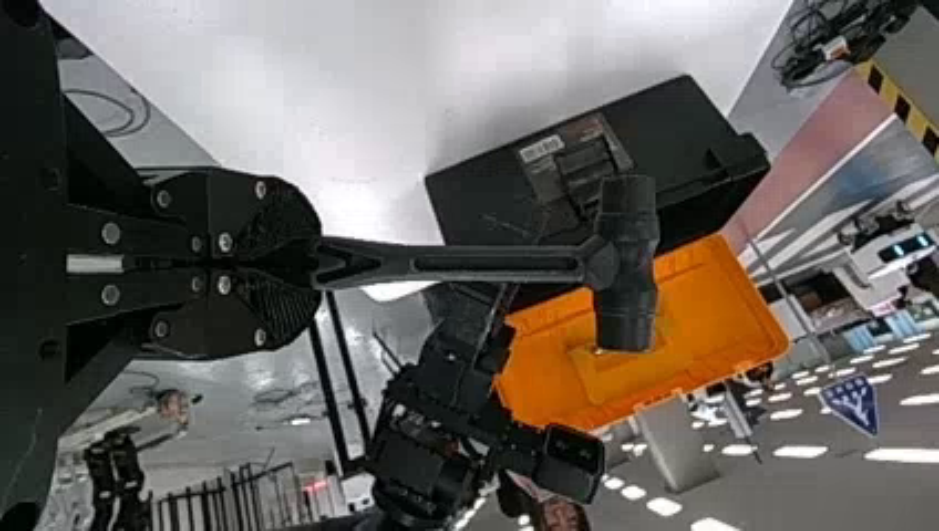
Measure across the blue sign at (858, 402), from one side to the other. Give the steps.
Real size ≈ 38.6 cm
Edges: (843, 418), (874, 387)
Size in the image = √((874 − 843)² + (418 − 387)²) = 44 px
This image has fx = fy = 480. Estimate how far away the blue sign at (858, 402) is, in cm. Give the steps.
Distance from the camera = focal length × real size ÷ size in the image = 480 × 38.6 ÷ 44 = 421.1 cm
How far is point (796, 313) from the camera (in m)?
7.460
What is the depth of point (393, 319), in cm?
345.7
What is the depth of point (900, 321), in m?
7.295
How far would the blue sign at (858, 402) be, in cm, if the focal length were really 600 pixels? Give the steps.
Distance from the camera = focal length × real size ÷ size in the image = 600 × 38.6 ÷ 44 = 526.4 cm
